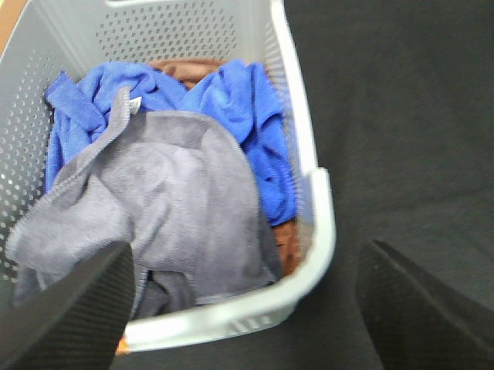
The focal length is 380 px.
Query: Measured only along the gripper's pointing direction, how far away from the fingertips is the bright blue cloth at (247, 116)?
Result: Something like 29.1 centimeters.
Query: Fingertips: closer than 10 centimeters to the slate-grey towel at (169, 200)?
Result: No.
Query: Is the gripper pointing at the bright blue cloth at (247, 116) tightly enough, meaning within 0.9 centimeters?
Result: No.
